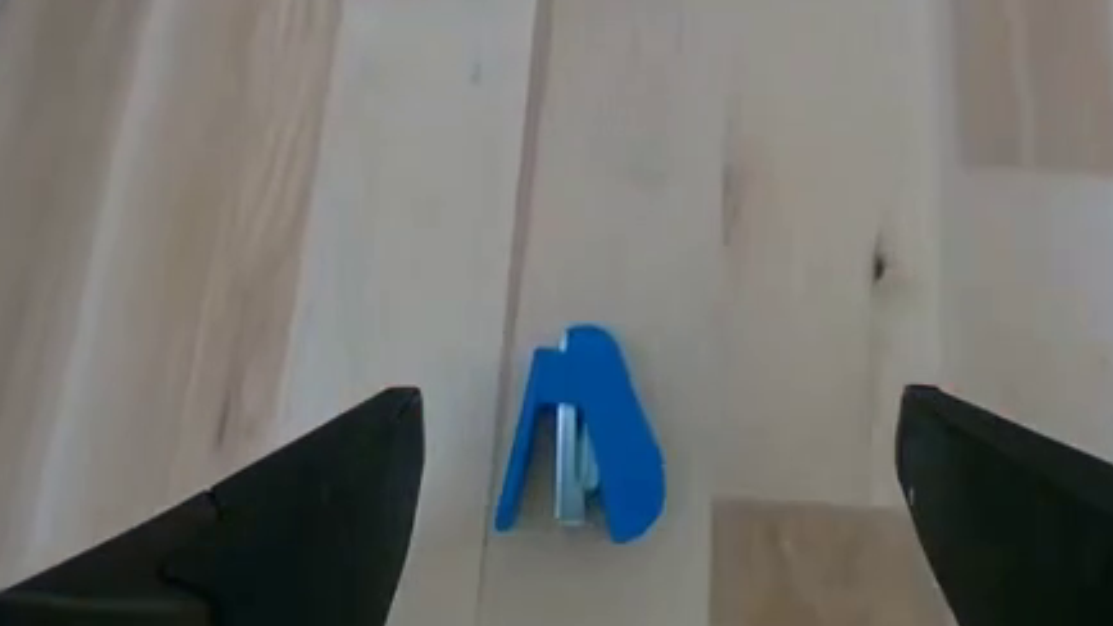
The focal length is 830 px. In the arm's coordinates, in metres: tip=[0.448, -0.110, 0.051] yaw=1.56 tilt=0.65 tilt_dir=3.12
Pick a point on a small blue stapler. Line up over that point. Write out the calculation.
Small blue stapler: pixel (583, 445)
Going straight down, the gripper lands at: (645, 452)
Gap right in the picture ≈ -0.011 m
Gap up in the picture ≈ 0.001 m
Picture right, in the arm's axes = (cos(yaw), sin(yaw)) = (cos(1.56), sin(1.56)) = (0.011, 1.000)
Picture up, in the arm's axes = (-sin(yaw), cos(yaw)) = (-1.000, 0.011)
Move = gap right * picture right + gap up * picture up = -0.011 * (0.011, 1.000) + 0.001 * (-1.000, 0.011) = (-0.001, -0.011) m
Target = tip + move = (0.448, -0.110) + (-0.001, -0.011) = (0.447, -0.121) m
Distance to move = sqrt((-0.001)^2 + (-0.011)^2) = 0.011 m
Lined up already (within 0.02 m)? 0.011 < 0.02, so yes
